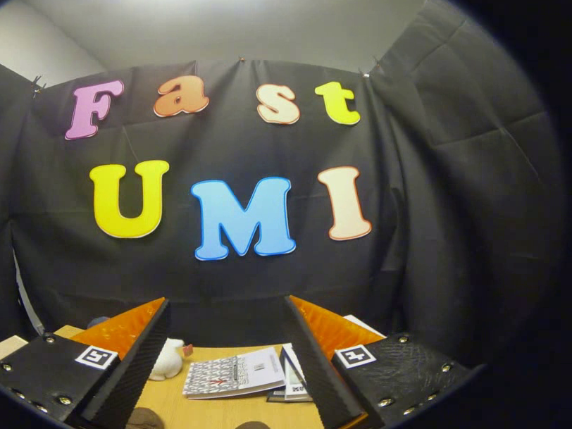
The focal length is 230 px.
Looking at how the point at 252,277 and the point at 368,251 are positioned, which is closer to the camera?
the point at 252,277

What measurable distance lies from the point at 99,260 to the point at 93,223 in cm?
17.1

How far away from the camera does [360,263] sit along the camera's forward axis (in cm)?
89.9

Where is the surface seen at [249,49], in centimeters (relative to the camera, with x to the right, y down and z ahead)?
(-20.0, -168.2, 154.8)

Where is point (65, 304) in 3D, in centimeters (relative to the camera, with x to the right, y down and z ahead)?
(-86.5, 45.6, 55.2)

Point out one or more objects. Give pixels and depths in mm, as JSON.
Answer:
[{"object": "small white toy", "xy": [166, 359], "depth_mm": 424}]

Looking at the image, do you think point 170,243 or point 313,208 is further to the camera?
point 313,208

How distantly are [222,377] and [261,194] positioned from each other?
69.5 centimetres

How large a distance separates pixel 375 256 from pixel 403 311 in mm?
307

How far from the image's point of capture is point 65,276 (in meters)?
0.577

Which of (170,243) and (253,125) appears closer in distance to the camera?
(170,243)

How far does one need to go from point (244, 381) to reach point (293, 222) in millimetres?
624

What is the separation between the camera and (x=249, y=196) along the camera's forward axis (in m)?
0.837

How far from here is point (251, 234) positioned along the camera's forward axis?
807mm

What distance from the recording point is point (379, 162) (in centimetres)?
100.5

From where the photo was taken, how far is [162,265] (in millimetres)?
713

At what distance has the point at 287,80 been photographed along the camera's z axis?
1.023m

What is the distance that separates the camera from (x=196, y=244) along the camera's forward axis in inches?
29.87
